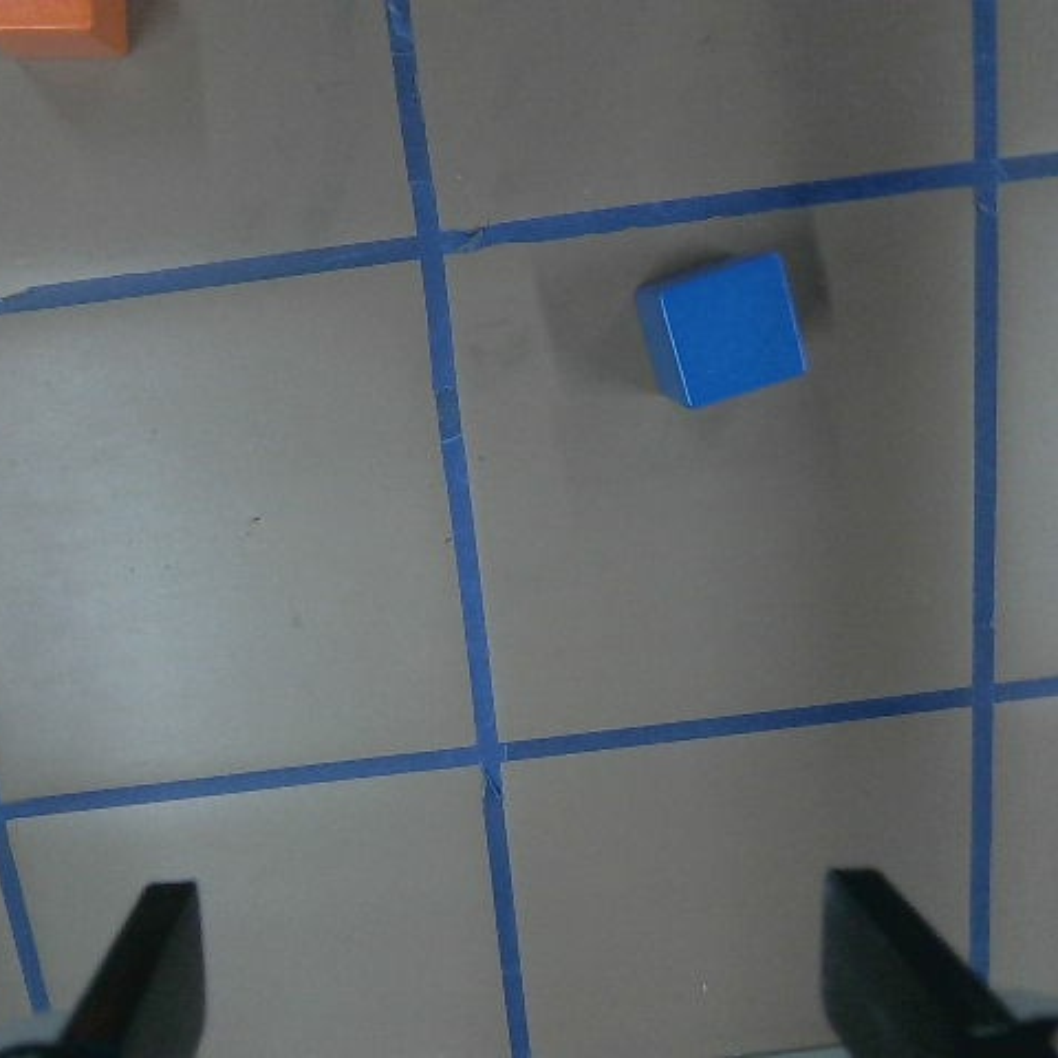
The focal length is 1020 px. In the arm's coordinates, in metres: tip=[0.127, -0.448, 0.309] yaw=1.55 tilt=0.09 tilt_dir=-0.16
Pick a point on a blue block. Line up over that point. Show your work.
Blue block: pixel (721, 325)
Spot straight below the gripper: (466, 534)
Error right in the image ≈ 0.099 m
Error up in the image ≈ 0.092 m
Image right, in the arm's axes = (cos(yaw), sin(yaw)) = (cos(1.55), sin(1.55)) = (0.021, 1.000)
Image up, in the arm's axes = (-sin(yaw), cos(yaw)) = (-1.000, 0.021)
Move = error right × image right + error up × image up = 0.099 × (0.021, 1.000) + 0.092 × (-1.000, 0.021) = (-0.090, 0.101) m
Goal = tip + move = (0.127, -0.448) + (-0.090, 0.101) = (0.037, -0.347) m
Length of the move = √((-0.090)² + 0.101²) = 0.135 m
Lined up already (within 0.02 m)? 0.135 ≥ 0.02, so no
